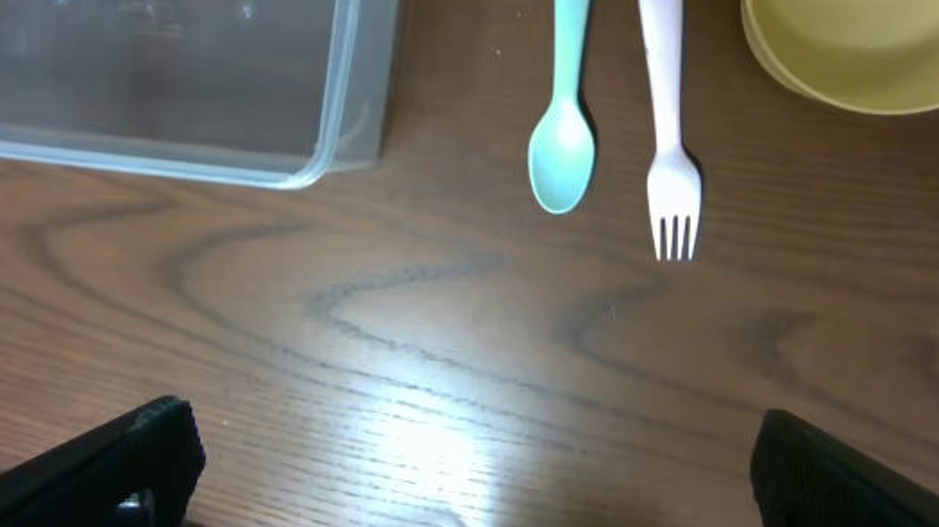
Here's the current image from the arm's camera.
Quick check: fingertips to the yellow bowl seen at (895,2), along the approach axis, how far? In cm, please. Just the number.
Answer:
22.2
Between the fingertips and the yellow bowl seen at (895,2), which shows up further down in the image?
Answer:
the fingertips
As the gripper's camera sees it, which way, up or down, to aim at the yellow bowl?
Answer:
up
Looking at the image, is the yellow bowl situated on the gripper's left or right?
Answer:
right
